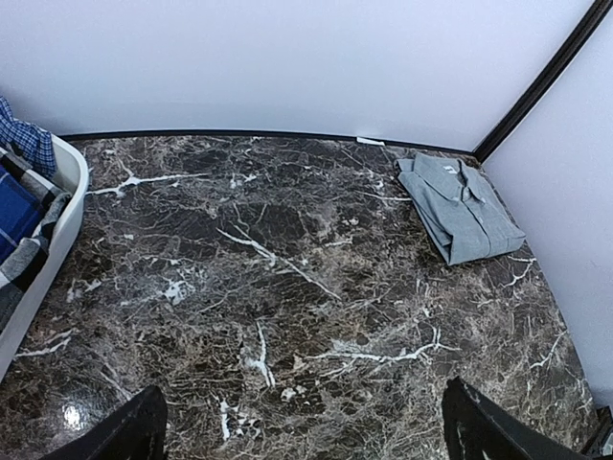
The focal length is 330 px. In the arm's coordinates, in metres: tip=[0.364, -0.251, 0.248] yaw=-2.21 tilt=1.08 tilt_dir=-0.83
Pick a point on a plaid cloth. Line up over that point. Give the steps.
Plaid cloth: pixel (31, 141)
Going straight down, the gripper lands at: (223, 426)
Error right in the image: about -0.260 m
Error up in the image: about 0.227 m
Image right, in the arm's axes = (cos(yaw), sin(yaw)) = (cos(-2.21), sin(-2.21)) = (-0.597, -0.803)
Image up, in the arm's axes = (-sin(yaw), cos(yaw)) = (0.803, -0.597)
Move = error right * image right + error up * image up = -0.260 * (-0.597, -0.803) + 0.227 * (0.803, -0.597) = (0.338, 0.073) m
New position = tip + move = (0.364, -0.251) + (0.338, 0.073) = (0.702, -0.178) m
Distance to move = sqrt(0.338^2 + 0.073^2) = 0.346 m
Lined up already (within 0.02 m)? 0.346 >= 0.02, so no
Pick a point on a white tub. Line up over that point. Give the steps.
White tub: pixel (71, 176)
Going straight down, the gripper lands at: (223, 426)
Error right in the image: about -0.207 m
Error up in the image: about 0.217 m
Image right, in the arm's axes = (cos(yaw), sin(yaw)) = (cos(-2.21), sin(-2.21)) = (-0.597, -0.803)
Image up, in the arm's axes = (-sin(yaw), cos(yaw)) = (0.803, -0.597)
Move = error right * image right + error up * image up = -0.207 * (-0.597, -0.803) + 0.217 * (0.803, -0.597) = (0.298, 0.037) m
New position = tip + move = (0.364, -0.251) + (0.298, 0.037) = (0.662, -0.214) m
Distance to move = sqrt(0.298^2 + 0.037^2) = 0.300 m
Lined up already (within 0.02 m)? 0.300 >= 0.02, so no
